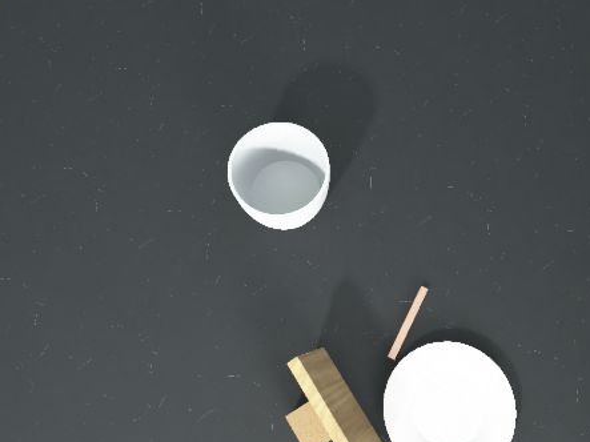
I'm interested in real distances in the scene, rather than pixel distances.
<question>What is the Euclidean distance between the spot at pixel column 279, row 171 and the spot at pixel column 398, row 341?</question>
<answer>roughly 27 centimeters</answer>
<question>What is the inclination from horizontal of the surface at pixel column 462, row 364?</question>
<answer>roughly 22°</answer>
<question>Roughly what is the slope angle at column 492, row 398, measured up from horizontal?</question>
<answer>roughly 23°</answer>
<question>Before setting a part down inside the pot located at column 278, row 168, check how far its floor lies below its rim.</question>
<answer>roughly 9 centimeters</answer>
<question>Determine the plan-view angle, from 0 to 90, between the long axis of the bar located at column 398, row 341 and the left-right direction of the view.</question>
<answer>roughly 62°</answer>
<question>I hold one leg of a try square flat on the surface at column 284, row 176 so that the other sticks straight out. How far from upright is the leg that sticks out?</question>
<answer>roughly 0°</answer>
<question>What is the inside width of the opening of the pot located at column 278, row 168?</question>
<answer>roughly 11 centimeters</answer>
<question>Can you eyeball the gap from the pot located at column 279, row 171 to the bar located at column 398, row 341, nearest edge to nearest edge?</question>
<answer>roughly 16 centimeters</answer>
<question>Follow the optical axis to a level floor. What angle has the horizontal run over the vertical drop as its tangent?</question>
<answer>roughly 17°</answer>
